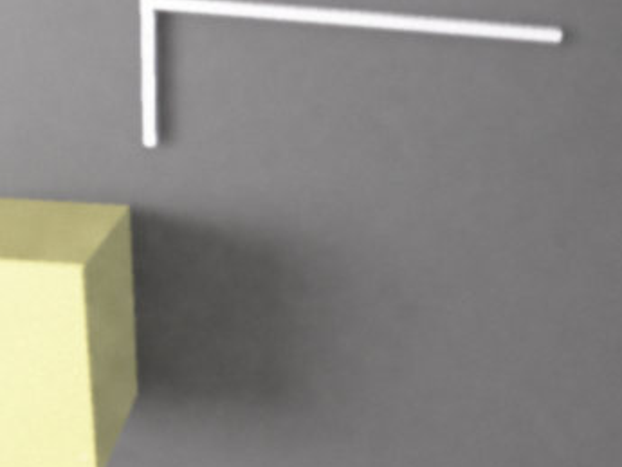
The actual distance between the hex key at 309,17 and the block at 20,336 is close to 3 in.
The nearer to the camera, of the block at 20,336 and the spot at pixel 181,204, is the block at 20,336.
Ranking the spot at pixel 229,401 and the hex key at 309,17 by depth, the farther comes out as the spot at pixel 229,401.
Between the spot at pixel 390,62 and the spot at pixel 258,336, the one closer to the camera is the spot at pixel 390,62.
